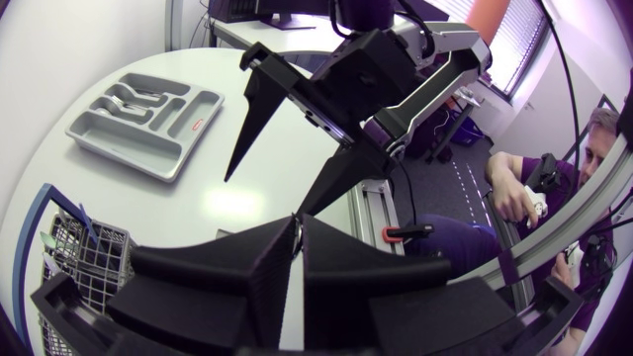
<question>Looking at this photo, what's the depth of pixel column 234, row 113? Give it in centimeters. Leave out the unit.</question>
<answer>54.2</answer>
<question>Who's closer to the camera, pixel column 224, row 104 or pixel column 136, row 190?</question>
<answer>pixel column 136, row 190</answer>
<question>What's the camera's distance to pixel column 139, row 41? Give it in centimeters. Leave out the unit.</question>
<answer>71.4</answer>
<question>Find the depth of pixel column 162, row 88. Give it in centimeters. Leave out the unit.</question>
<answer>50.8</answer>
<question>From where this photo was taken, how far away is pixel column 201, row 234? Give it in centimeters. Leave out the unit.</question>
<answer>32.3</answer>
